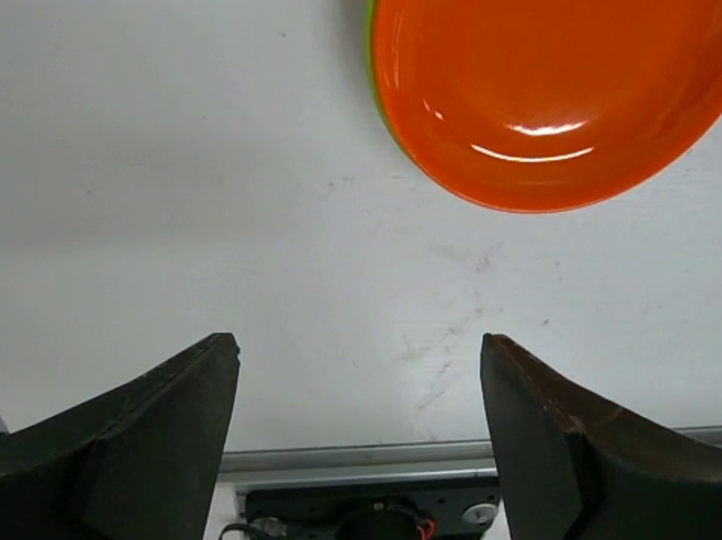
Input: please estimate depth for the spot at pixel (485, 454)
Reply in plain English.
Output: The spot at pixel (485, 454) sits about 43.4cm away.
Input: Between the spot at pixel (103, 460) and the spot at pixel (703, 260), what's the distance? Reply in plain English.
Output: approx 34.1cm
Input: Determine whether the spot at pixel (103, 460) is positioned farther from the camera than the spot at pixel (71, 238). True or false?
Output: False
Input: Tell me which of the spot at pixel (703, 260) and the spot at pixel (553, 397) is more distant from the lens. Reply in plain English.
Output: I'd go with the spot at pixel (703, 260).
Input: Need depth of the spot at pixel (253, 65) from the camera. Reply in plain English.
Output: The depth is 24.3cm.
Input: camera to the spot at pixel (469, 440) distance pls
Reply in plain English.
Output: The depth is 42.1cm.
Input: distance from the spot at pixel (553, 397) to the spot at pixel (253, 65)? Reply in plain English.
Output: roughly 19.5cm
